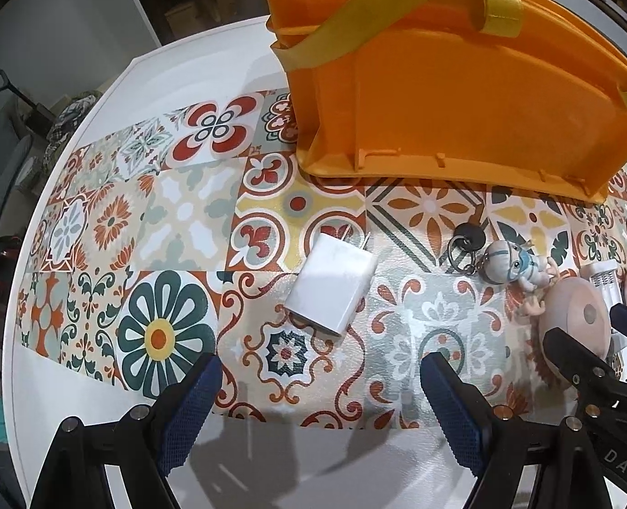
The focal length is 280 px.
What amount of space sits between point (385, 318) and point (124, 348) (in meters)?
0.19

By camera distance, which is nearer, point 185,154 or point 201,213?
point 201,213

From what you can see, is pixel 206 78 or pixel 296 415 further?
pixel 206 78

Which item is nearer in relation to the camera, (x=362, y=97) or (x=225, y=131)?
(x=362, y=97)

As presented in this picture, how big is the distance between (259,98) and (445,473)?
1.147 feet

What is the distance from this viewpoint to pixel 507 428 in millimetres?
54

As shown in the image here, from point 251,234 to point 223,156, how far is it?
8.8 centimetres

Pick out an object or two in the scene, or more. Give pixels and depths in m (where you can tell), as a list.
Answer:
- bag [460,86]: 0.113 m
- battery holder [601,280]
- dome [574,321]

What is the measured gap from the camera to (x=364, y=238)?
7.02 inches

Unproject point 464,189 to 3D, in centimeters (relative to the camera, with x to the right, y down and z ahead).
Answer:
(11.2, -5.2, 18.5)

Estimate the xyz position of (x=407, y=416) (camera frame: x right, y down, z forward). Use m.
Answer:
(0.054, 0.091, 0.133)

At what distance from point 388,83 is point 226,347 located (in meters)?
0.18

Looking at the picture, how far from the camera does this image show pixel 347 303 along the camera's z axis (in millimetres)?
141

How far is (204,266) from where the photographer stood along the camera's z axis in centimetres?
18.5

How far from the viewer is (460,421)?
67 mm

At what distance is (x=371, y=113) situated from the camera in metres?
0.15

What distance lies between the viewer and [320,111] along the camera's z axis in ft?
0.50

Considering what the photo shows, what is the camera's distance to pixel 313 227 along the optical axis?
7.30 inches
